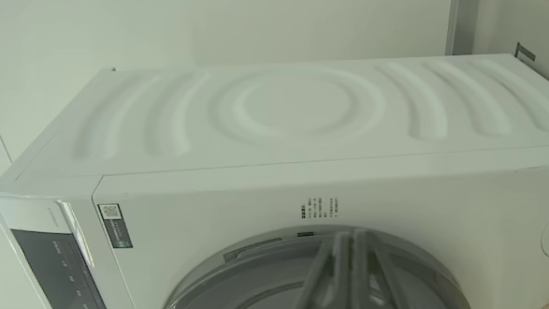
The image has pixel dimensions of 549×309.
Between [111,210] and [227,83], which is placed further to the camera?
[227,83]

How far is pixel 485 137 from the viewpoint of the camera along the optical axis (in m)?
0.580

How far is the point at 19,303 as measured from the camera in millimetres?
1458

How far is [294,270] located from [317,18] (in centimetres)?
68.6

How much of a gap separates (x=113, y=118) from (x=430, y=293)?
48.1cm

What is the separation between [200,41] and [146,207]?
2.090 ft

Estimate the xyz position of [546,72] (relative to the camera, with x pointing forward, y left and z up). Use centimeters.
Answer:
(77.8, -49.1, 15.2)

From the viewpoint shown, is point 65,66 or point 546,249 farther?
point 65,66

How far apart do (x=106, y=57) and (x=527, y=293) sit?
982 millimetres

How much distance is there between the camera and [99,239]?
558 mm

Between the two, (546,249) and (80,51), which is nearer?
(546,249)

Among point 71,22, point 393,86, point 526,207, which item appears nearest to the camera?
point 526,207

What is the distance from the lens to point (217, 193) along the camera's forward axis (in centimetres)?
52.4

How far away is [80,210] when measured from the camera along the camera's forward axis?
1.769ft

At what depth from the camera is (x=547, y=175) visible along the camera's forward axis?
0.512 metres

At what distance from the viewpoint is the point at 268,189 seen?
521mm

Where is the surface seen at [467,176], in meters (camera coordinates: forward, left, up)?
(0.512, -0.224, -0.025)

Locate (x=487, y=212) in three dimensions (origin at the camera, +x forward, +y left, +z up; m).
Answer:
(0.536, -0.262, -0.070)

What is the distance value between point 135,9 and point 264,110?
543 millimetres

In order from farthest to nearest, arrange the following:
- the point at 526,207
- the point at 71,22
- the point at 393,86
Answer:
the point at 71,22, the point at 393,86, the point at 526,207

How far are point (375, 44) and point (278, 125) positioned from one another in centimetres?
54.0

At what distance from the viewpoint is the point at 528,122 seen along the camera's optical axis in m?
0.607

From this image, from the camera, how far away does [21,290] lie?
4.685ft
